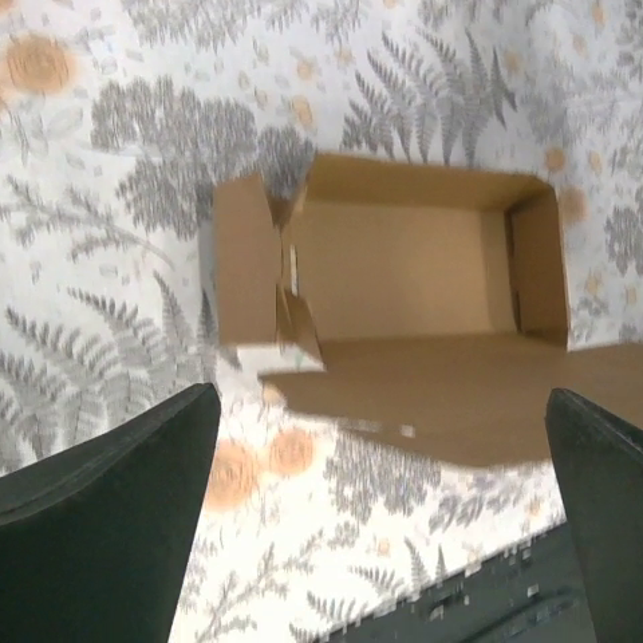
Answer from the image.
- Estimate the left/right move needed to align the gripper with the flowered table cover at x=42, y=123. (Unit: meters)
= left by 0.180
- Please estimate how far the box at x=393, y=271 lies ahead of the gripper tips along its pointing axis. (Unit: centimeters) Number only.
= 19.6
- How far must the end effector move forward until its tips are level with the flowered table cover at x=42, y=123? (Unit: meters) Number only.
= 0.188
